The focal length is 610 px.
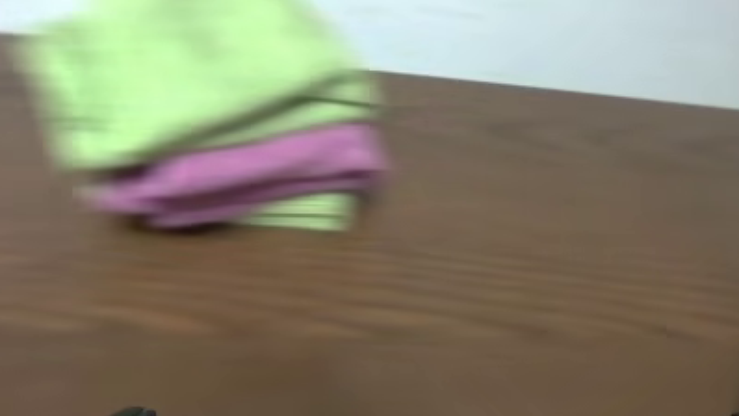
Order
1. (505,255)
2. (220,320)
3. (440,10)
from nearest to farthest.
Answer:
(220,320), (505,255), (440,10)

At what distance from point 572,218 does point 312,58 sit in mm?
222

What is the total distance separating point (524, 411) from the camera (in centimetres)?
28.9

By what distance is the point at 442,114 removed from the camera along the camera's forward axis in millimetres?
550

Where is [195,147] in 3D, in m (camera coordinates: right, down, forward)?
(-0.087, -0.030, 0.319)

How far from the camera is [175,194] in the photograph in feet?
1.05

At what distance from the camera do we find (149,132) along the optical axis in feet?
0.98

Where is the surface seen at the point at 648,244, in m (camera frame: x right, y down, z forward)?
(0.202, 0.026, 0.415)

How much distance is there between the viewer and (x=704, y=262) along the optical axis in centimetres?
40.3

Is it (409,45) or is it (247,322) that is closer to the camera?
(247,322)

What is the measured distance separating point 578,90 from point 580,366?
423 millimetres

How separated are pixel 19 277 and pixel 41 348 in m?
0.06

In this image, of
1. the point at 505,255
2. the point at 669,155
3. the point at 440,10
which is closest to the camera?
the point at 505,255

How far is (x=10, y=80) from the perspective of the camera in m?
0.52

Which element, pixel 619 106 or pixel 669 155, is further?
pixel 619 106

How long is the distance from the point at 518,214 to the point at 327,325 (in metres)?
0.18

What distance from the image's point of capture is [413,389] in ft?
0.97

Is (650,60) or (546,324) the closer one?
(546,324)

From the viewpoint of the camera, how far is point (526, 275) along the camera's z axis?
1.224 ft

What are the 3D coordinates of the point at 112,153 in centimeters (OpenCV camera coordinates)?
(-12.0, -2.6, 30.0)

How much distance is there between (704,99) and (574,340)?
478mm

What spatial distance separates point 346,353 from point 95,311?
0.13 meters

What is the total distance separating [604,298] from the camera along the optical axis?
1.191 ft
